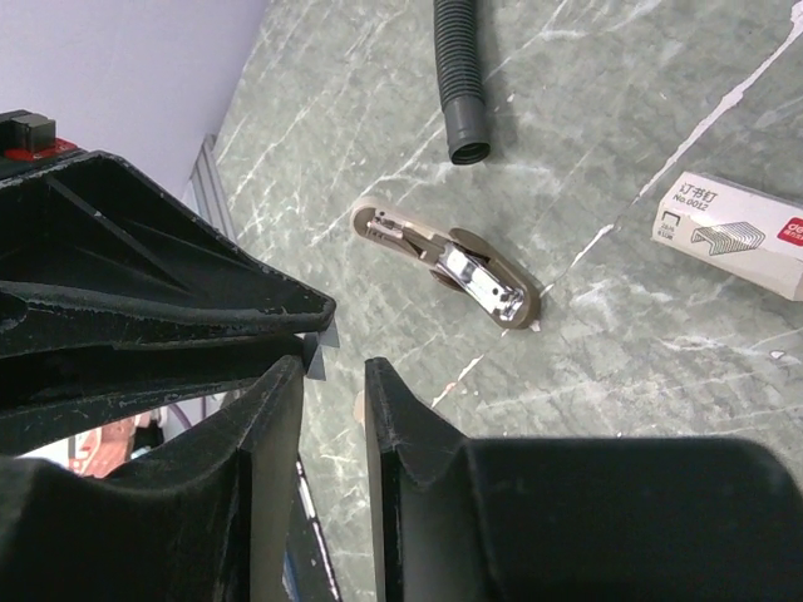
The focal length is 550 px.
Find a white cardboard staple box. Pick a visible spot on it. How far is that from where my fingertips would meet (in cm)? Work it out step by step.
Where the fingertips would meet: pixel (333, 367), depth ≈ 14.9 cm
White cardboard staple box: pixel (778, 243), depth ≈ 17.7 cm
Ahead = object depth − fingertip depth = 17.7 − 14.9 = 2.8 cm
Right of the fingertips ≈ 14.5 cm
Down from the fingertips ≈ -3.7 cm
Total distance = √(ahead² + right² + down²) = √(2.8² + 14.5² + (-3.7)²) = 15.2 cm
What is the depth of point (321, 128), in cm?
48.2
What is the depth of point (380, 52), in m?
0.416
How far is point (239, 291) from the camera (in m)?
0.143
